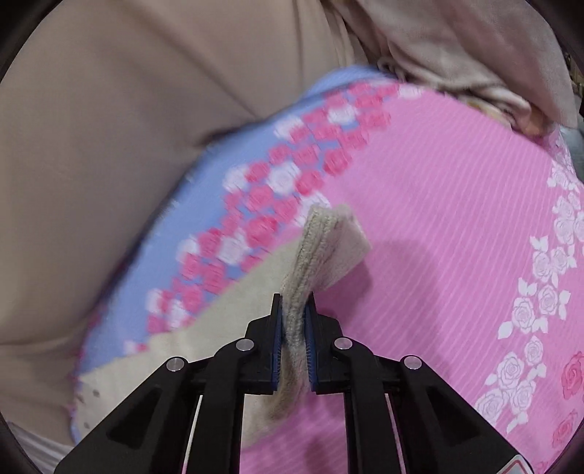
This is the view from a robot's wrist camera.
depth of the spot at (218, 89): 20.3 centimetres
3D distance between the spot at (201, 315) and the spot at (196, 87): 24.2 centimetres
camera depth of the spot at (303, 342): 10.6 centimetres
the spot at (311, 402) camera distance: 11.0 centimetres
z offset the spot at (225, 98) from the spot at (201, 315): 4.9 centimetres
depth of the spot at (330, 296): 13.1 centimetres
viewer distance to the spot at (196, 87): 19.2 centimetres
